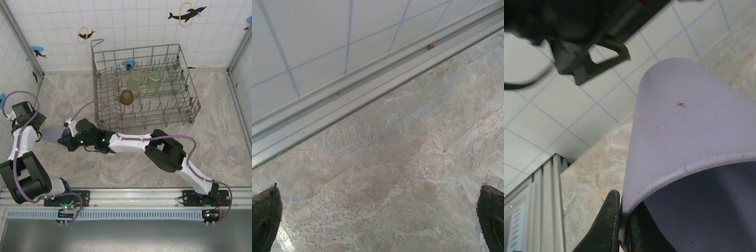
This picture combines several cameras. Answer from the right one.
**How far is the lilac cup near [696, 131] from the spot at [582, 188]?**
Roughly 27.7 centimeters.

**Need depth of the lilac cup near [696, 131] from the camera.**
Roughly 7.5 centimeters.

**I'm wondering how far the spot at [567, 139] is from the spot at [707, 74].**
Roughly 33.1 centimeters.

**Need the closer of the spot at [573, 209] and the spot at [567, 139] to the camera.**
The spot at [573, 209].

**Distance from the spot at [573, 209] to the spot at [611, 28]?**
Roughly 26.5 centimeters.

